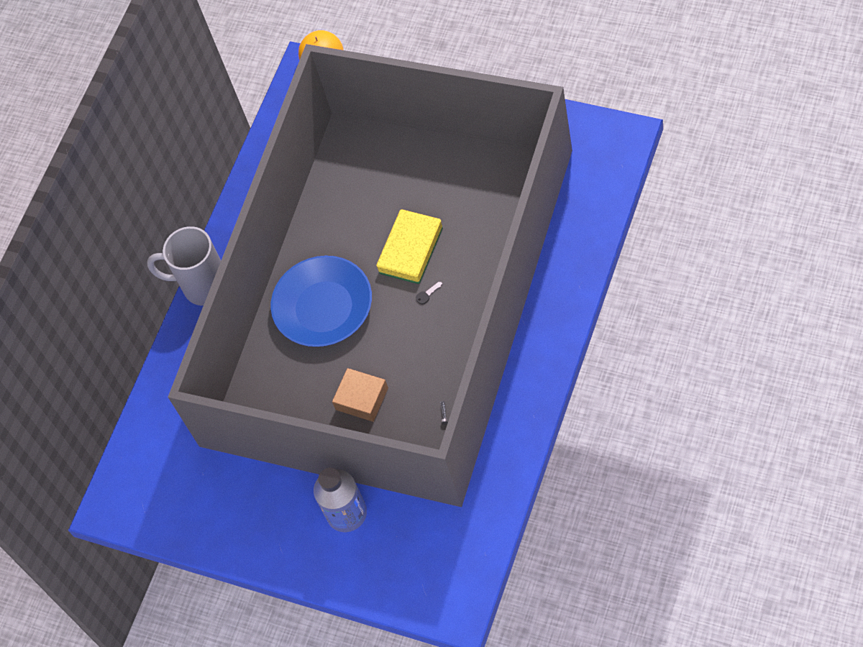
distance camera the key at (426, 294)
Use metres.
2.74 m.

Depth check: which is nearer the camera, the plate at (321, 300) or pixel (272, 54)?
The plate at (321, 300).

camera to the bottle at (339, 499) longer than camera to pixel (818, 126)?
No.

Give me the range from the camera to the mug at (189, 262). Use metres.
2.80 m.

